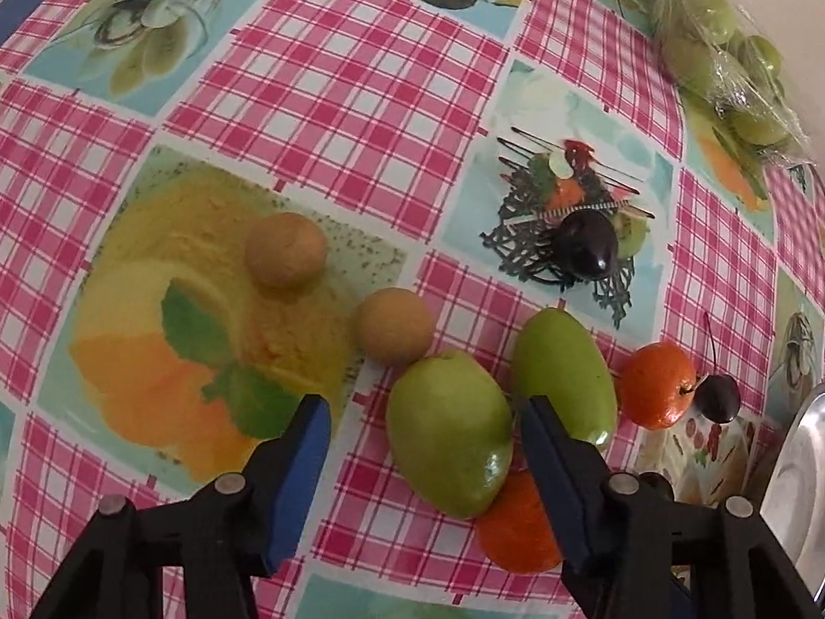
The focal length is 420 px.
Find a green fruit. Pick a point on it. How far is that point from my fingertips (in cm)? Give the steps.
Where the fingertips would meet: pixel (421, 406), depth ≈ 13.1 cm
Green fruit: pixel (449, 414), depth ≈ 11.4 cm
Ahead = object depth - fingertip depth = 11.4 - 13.1 = -1.7 cm
Right of the fingertips ≈ 0.8 cm
Down from the fingertips ≈ -0.2 cm
Straight-line distance = √(ahead² + right² + down²) = √((-1.7)² + 0.8² + (-0.2)²) = 1.9 cm
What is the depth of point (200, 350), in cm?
12.9
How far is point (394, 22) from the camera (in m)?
0.175
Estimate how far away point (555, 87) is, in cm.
19.3
